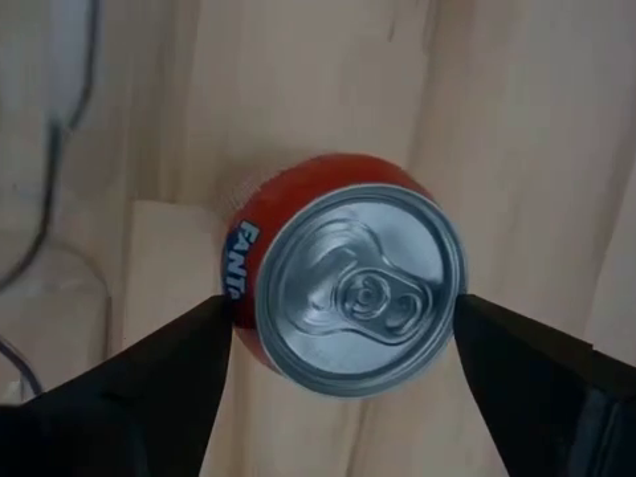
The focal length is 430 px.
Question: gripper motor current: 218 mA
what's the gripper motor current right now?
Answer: 218 mA

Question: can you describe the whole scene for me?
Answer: a closed red drink can with a silver top sits on light wooden boards, with a black gripper finger on either side of it. some dark cables run along the left side. the lighting is fairly dim and the picture is a bit soft.

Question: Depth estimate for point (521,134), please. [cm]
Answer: approx. 23.4 cm

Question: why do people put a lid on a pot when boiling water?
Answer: it keeps the heat in so the water boils faster.

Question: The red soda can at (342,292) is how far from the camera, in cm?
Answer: approx. 10.2 cm

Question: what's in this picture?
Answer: a red fanta can seen from above between two dark gripper fingers, on a pale wooden surface.

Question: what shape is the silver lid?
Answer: it's round.

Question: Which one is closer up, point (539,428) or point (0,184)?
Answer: point (539,428)

